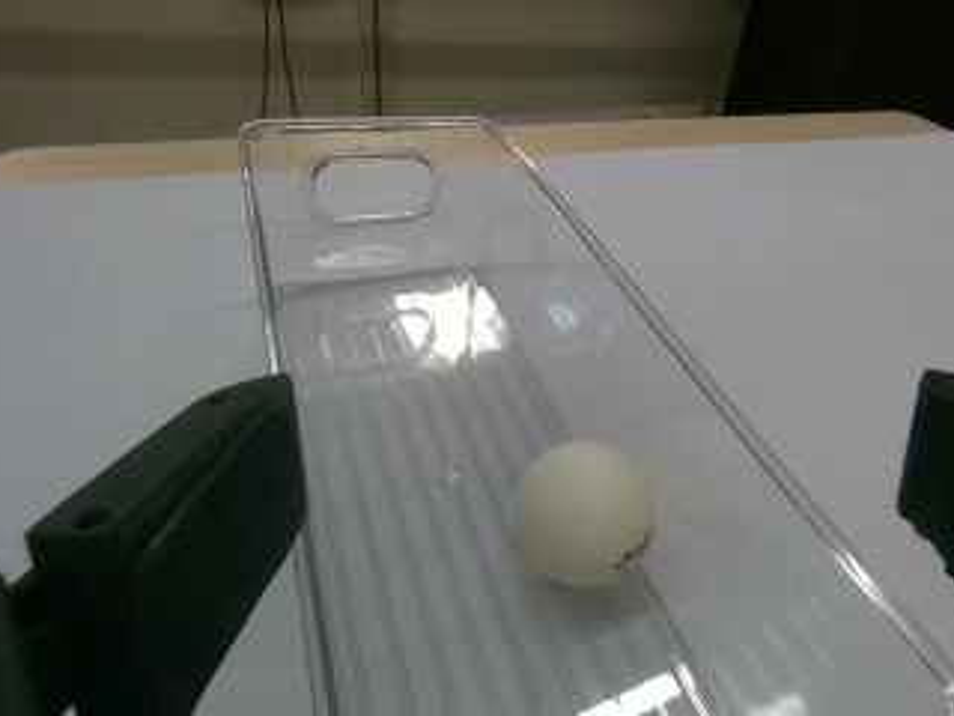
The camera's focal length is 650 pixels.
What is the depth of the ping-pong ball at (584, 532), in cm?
17.3
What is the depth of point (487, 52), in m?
1.469
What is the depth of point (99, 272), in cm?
28.0
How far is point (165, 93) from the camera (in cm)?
125.0
